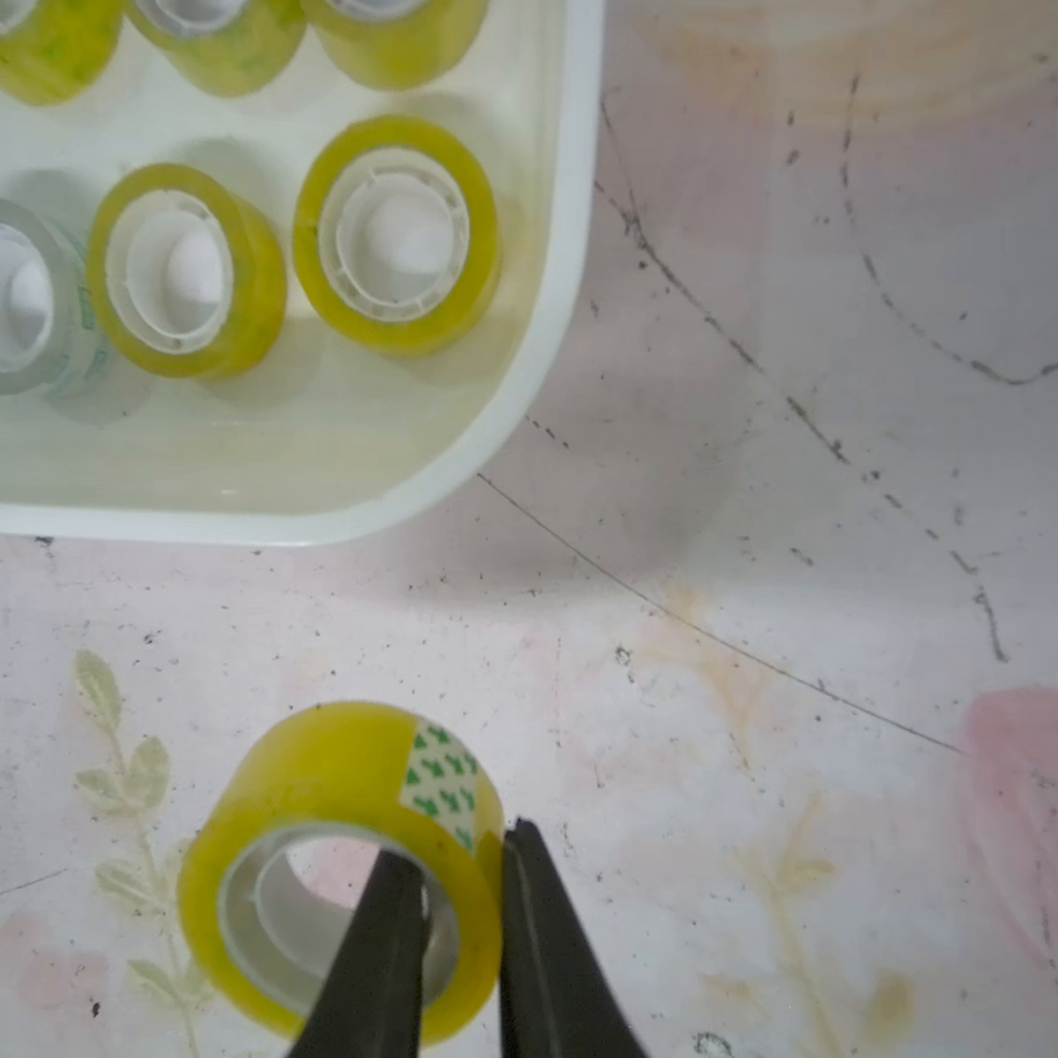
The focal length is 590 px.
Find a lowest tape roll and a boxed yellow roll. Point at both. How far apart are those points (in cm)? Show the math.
Lowest tape roll: at (353, 769), depth ~ 7.5 cm
Boxed yellow roll: at (395, 41), depth ~ 13.6 cm
Offset across the image ~ 13.1 cm
Depth offset = 13.6 - 7.5 = 6.1 cm
Distance = sqrt(offset across the image**2 + depth offset**2) = sqrt(13.1**2 + 6.1**2) = 14.5 cm
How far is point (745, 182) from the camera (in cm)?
14.3
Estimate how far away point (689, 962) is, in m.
0.169
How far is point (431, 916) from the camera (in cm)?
7.4
